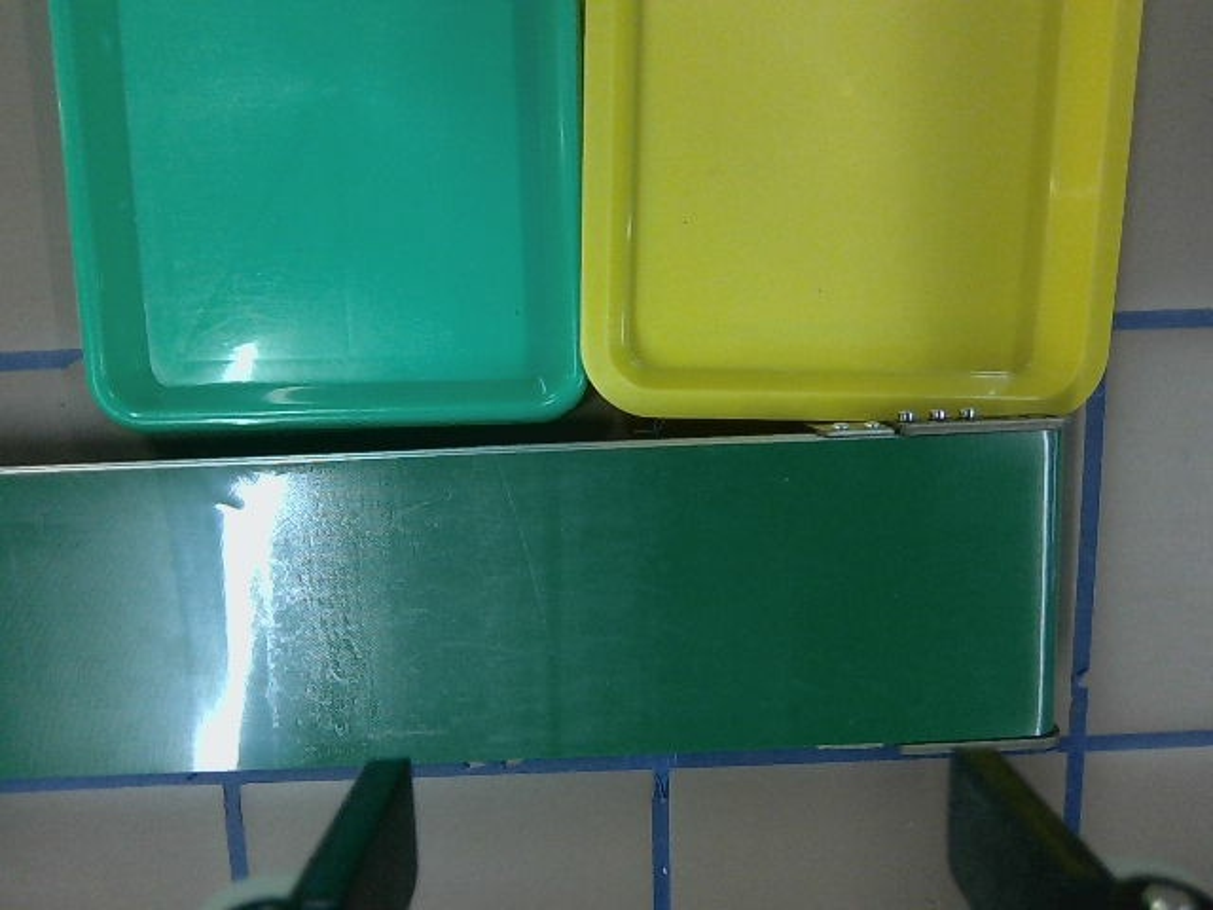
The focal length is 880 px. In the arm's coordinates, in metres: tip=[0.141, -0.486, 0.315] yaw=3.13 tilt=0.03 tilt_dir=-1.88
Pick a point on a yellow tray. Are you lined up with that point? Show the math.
Yellow tray: at (853, 200)
Spot straight below the gripper: (634, 533)
Gap right in the picture ≈ 0.118 m
Gap up in the picture ≈ 0.161 m
Picture right, in the arm's axes = (cos(yaw), sin(yaw)) = (cos(3.13), sin(3.13)) = (-1.000, 0.012)
Picture up, in the arm's axes = (-sin(yaw), cos(yaw)) = (-0.012, -1.000)
Move = gap right × picture right + gap up × picture up = 0.118 × (-1.000, 0.012) + 0.161 × (-0.012, -1.000) = (-0.120, -0.160) m
New position = tip + move = (0.141, -0.486) + (-0.120, -0.160) = (0.021, -0.646) m
Distance to move = √((-0.120)² + (-0.160)²) = 0.200 m
Lined up (within 0.02 m)? 0.200 ≥ 0.02, so no
